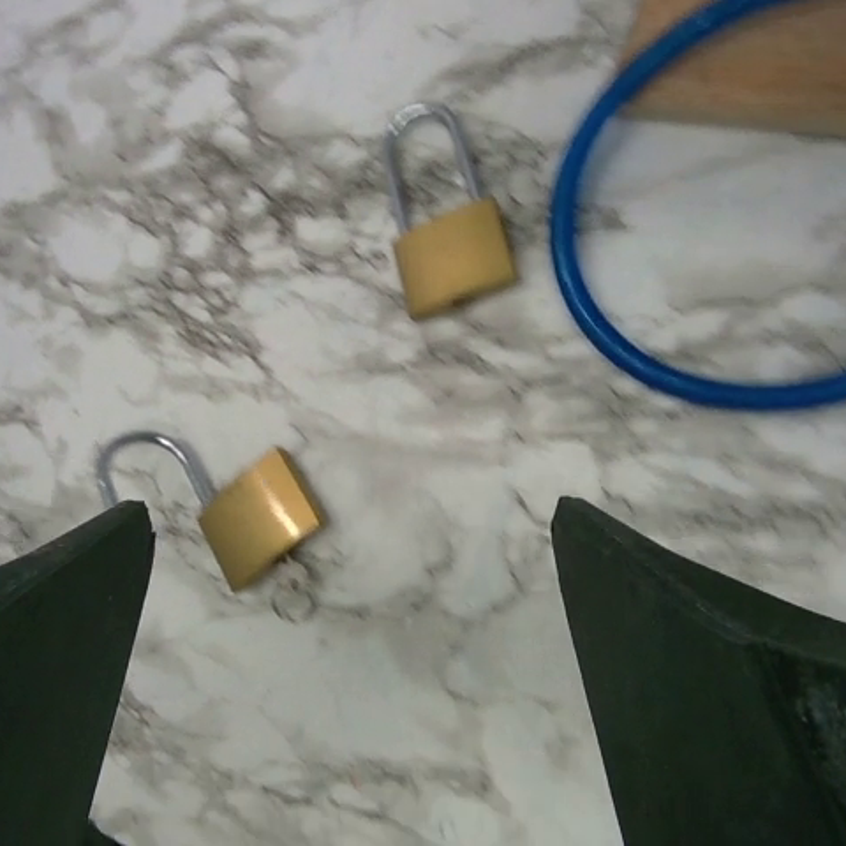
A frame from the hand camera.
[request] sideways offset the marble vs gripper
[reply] 0.133 m to the left.
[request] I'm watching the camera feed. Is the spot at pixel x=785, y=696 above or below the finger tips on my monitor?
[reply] Below.
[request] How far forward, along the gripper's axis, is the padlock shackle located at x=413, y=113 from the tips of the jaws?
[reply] 0.291 m.
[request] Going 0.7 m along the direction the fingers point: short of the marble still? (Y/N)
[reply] N.
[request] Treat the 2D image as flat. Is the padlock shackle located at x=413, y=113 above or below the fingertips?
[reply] Above.
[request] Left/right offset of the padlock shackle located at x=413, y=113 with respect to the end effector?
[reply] 0.026 m to the right.
